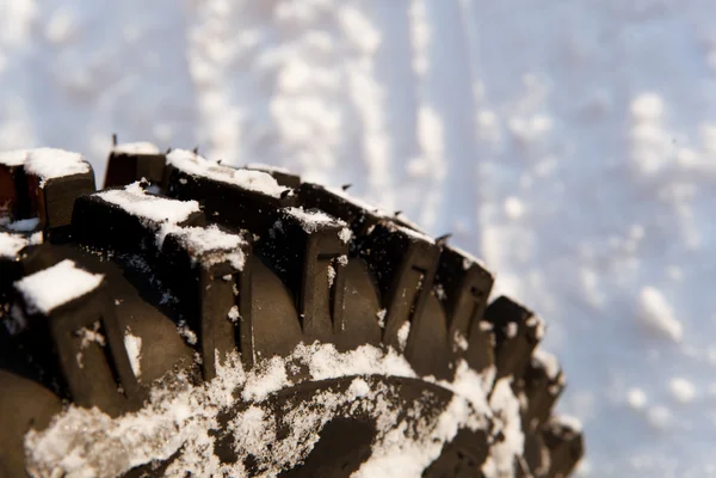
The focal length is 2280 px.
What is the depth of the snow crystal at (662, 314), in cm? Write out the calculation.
Opposite edges: (641, 288), (678, 342)
Actual size: about 3.8 cm
Size in pixels = sqrt((678 - 641)^2 + (342 - 288)^2) = 65 px
Distance = focal length * actual size / size in pixels = 2280 * 3.8 / 65 = 133.3 cm
